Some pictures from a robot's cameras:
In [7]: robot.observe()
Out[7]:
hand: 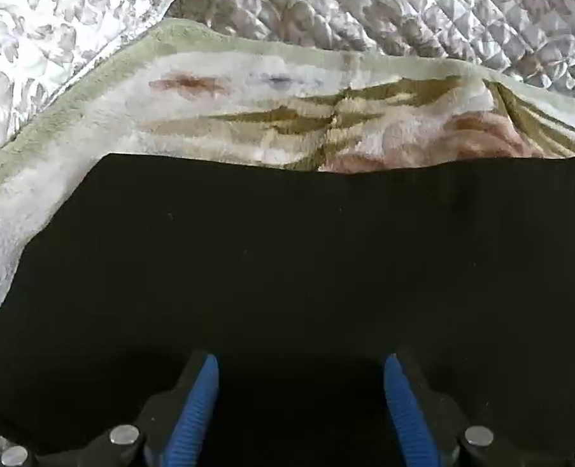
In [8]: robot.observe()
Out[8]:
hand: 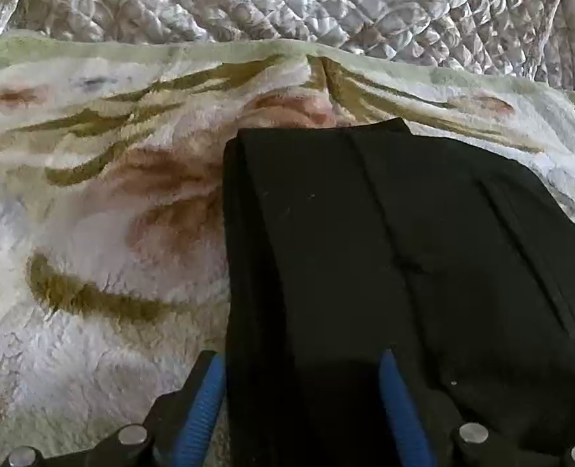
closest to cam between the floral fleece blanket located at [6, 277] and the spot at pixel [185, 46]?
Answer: the floral fleece blanket located at [6, 277]
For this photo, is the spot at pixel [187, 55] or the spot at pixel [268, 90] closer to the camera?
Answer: the spot at pixel [268, 90]
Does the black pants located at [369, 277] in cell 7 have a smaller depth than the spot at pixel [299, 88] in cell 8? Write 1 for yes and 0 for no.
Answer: 1
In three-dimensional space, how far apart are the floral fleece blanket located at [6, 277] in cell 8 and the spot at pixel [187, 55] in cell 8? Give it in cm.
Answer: approx. 32.5 cm
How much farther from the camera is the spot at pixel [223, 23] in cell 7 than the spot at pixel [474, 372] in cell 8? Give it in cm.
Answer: 33.2 cm
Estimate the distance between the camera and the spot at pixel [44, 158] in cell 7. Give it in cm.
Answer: approx. 21.4 cm
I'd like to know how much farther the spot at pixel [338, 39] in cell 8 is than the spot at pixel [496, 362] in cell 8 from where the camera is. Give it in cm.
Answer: approx. 34.1 cm
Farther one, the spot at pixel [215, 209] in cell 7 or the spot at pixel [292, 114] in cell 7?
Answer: the spot at pixel [292, 114] in cell 7
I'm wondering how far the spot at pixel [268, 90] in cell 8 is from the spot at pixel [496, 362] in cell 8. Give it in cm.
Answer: approx. 26.3 cm
